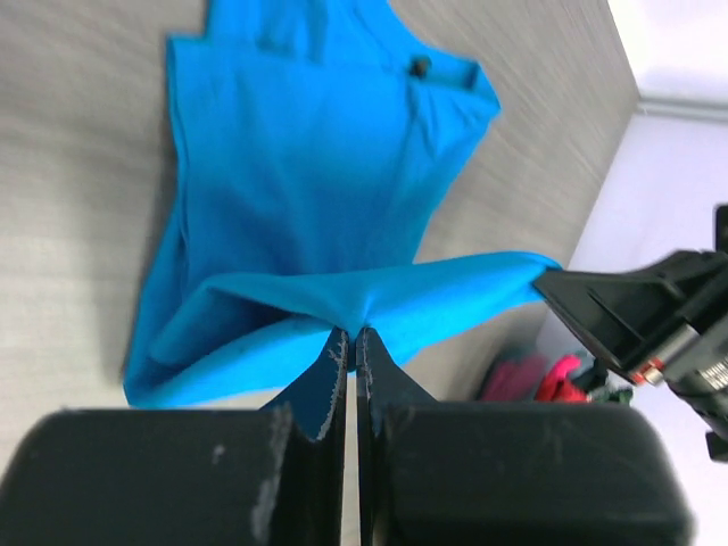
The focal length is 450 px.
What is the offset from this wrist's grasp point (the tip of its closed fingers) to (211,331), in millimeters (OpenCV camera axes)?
(-82, 13, 98)

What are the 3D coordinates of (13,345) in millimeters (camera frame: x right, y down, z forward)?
(-158, 31, 198)

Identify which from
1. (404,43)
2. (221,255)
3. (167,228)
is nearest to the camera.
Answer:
(167,228)

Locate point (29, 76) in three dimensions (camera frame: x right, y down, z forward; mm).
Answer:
(-129, -77, 170)

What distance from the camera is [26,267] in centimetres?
19.2

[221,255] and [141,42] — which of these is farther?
[221,255]

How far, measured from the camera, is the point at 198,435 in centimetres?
3.2

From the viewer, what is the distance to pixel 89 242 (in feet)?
0.68

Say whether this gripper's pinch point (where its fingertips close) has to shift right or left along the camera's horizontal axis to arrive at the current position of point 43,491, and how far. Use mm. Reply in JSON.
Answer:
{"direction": "left", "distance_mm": 18}

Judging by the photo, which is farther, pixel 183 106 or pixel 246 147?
pixel 246 147

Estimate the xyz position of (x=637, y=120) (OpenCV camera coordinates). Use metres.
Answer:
(0.457, -0.261, 0.740)

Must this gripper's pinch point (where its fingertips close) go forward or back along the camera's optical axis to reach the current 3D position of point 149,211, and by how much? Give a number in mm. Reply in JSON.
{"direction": "forward", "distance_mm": 71}

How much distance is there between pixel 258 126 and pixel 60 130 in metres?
0.09

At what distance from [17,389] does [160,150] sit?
13.1cm

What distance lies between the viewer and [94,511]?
2.9 centimetres

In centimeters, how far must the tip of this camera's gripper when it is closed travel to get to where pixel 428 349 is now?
35.1

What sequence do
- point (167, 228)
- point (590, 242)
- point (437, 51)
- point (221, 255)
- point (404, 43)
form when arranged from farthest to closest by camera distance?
point (590, 242) > point (437, 51) > point (404, 43) > point (221, 255) > point (167, 228)

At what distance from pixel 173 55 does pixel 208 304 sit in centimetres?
12.1

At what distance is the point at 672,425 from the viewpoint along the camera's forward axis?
2.243 feet

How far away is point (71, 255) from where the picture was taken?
0.20 metres

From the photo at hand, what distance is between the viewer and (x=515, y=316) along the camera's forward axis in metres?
0.65

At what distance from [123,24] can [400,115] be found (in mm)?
185

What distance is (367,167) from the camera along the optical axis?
316 millimetres

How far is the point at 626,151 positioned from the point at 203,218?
0.75 meters

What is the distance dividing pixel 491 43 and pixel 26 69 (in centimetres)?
33.5

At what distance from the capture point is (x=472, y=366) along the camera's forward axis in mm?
598

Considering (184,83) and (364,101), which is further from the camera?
(364,101)
